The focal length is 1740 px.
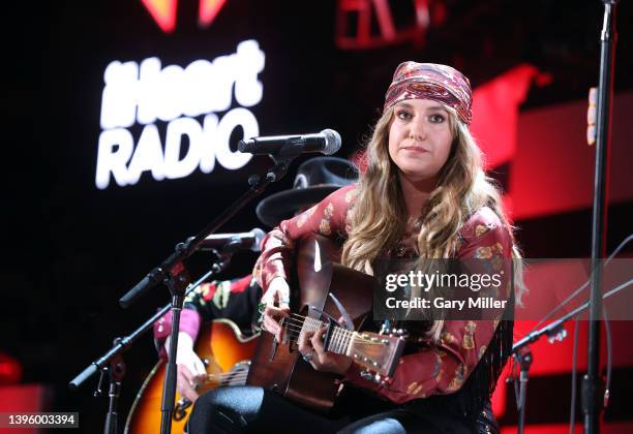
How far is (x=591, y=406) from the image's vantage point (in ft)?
13.3

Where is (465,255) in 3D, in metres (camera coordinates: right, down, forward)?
(0.42, 0.11, 4.86)

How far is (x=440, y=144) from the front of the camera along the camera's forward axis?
5273mm

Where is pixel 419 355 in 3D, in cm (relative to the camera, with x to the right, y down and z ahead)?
(27, 36, 453)

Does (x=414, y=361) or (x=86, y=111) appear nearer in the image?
(x=414, y=361)

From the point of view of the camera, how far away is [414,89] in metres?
5.32

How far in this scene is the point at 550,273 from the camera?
31.6 feet

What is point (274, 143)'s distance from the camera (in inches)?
219

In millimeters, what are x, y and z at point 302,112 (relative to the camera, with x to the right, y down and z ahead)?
(-96, -720, 11945)

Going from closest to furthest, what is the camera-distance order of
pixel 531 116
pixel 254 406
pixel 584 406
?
pixel 584 406 < pixel 254 406 < pixel 531 116

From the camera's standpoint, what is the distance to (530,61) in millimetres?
9867

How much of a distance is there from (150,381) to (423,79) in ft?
12.8

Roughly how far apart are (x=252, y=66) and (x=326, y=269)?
21.9ft

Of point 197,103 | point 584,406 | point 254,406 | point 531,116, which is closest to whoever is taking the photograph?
point 584,406

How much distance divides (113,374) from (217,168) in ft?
16.4

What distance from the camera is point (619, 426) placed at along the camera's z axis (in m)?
9.15

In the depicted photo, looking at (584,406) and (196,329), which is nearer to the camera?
(584,406)

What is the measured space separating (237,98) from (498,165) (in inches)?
92.6

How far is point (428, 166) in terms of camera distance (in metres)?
5.30

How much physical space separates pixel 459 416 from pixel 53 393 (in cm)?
803

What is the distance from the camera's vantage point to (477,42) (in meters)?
10.5

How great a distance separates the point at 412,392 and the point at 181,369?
11.9 feet

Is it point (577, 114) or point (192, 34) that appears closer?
point (577, 114)
